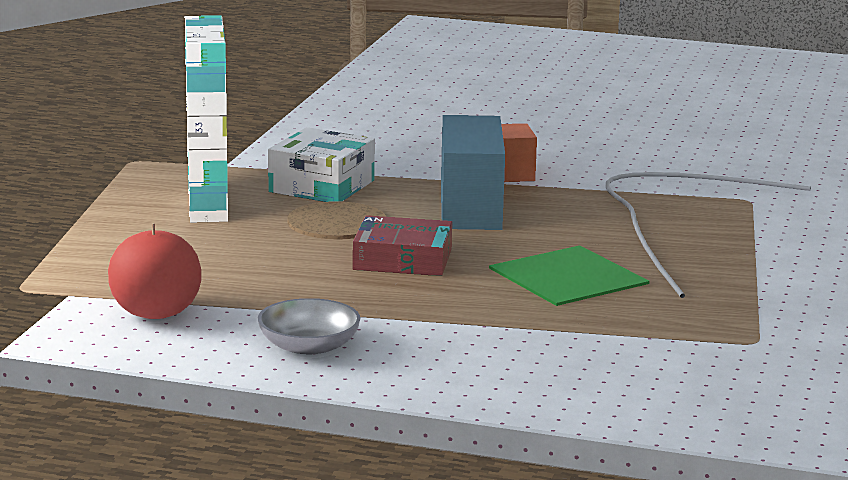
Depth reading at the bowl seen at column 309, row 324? 1.70 meters.
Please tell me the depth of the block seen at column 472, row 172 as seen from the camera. 1.92 meters.
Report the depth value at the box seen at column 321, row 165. 1.99 meters.
